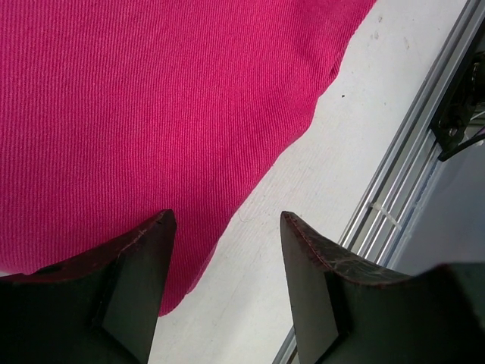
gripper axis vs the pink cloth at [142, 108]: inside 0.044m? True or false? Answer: false
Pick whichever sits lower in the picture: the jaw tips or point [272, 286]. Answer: Point [272, 286].
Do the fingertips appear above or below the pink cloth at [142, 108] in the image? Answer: Below.
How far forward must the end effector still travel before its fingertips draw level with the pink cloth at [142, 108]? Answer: Approximately 1.4in.
